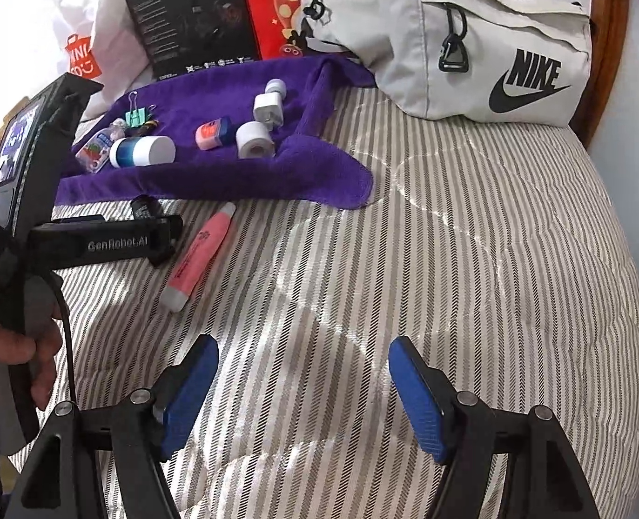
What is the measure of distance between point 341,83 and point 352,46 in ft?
0.250

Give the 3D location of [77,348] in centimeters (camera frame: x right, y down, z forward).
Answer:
(-18.9, 6.9, 15.7)

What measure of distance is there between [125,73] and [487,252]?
0.582 m

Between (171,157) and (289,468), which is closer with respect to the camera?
(289,468)

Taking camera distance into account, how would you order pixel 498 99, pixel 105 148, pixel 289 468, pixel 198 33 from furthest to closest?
pixel 198 33
pixel 105 148
pixel 498 99
pixel 289 468

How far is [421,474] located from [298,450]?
66mm

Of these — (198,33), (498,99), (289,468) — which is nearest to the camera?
(289,468)

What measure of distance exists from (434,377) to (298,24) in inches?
15.78

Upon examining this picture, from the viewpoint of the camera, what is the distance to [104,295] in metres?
0.181

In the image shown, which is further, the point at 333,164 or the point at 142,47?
the point at 142,47

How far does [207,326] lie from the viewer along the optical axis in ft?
0.532

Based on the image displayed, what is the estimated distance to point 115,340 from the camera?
0.159m

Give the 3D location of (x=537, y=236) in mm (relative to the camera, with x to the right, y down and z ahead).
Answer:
(171, -19, 176)

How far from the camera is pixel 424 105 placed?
0.237 meters

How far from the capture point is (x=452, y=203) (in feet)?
0.640

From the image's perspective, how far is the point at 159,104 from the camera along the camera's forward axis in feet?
1.072

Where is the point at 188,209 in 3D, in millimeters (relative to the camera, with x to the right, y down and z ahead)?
(-107, -41, 215)

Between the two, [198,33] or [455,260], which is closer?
[455,260]

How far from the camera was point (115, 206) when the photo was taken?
0.234 meters

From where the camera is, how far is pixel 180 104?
1.041 feet

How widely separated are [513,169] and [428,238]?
13.1cm

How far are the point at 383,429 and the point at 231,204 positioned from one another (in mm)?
178

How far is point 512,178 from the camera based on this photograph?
0.676 ft
